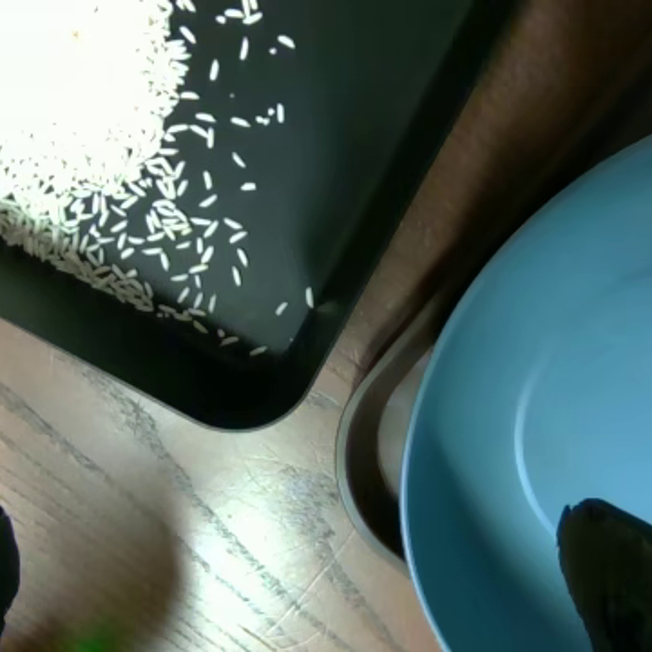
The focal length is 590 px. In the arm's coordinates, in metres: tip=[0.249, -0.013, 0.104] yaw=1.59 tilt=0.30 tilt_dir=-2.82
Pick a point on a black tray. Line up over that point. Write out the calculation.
Black tray: pixel (373, 82)
Going straight down, the gripper lands at: (305, 394)
Gap right in the image ≈ 0.019 m
Gap up in the image ≈ 0.095 m
Image right, in the arm's axes = (cos(yaw), sin(yaw)) = (cos(1.59), sin(1.59)) = (-0.019, 1.000)
Image up, in the arm's axes = (-sin(yaw), cos(yaw)) = (-1.000, -0.019)
Move = gap right × image right + gap up × image up = 0.019 × (-0.019, 1.000) + 0.095 × (-1.000, -0.019) = (-0.095, 0.017) m
Goal = tip + move = (0.249, -0.013) + (-0.095, 0.017) = (0.154, 0.004) m
Length of the move = √((-0.095)² + 0.017²) = 0.097 m
Lined up before the move (within 0.02 m)? 0.097 ≥ 0.02, so no
